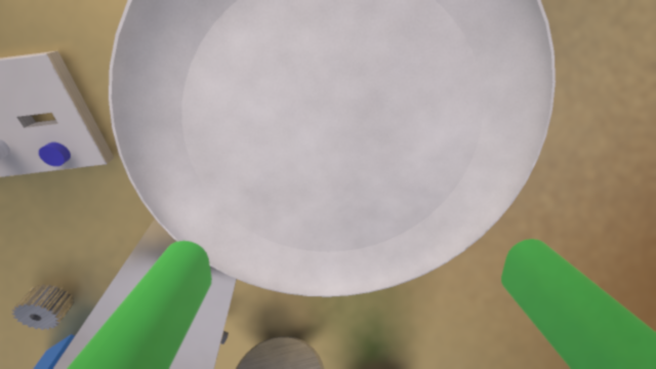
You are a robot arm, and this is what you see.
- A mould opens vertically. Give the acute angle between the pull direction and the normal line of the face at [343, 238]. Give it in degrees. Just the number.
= 0
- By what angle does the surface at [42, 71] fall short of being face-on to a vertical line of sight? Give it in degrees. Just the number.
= 0
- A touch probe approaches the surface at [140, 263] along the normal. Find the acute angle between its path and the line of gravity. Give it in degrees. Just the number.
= 90
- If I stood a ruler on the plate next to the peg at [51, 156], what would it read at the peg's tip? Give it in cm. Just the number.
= 0.6
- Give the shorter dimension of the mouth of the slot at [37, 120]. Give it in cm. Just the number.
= 0.7
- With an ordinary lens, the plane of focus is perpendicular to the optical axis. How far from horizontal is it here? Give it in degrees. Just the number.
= 32
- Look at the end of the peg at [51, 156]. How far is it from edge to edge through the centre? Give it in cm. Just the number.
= 1.4
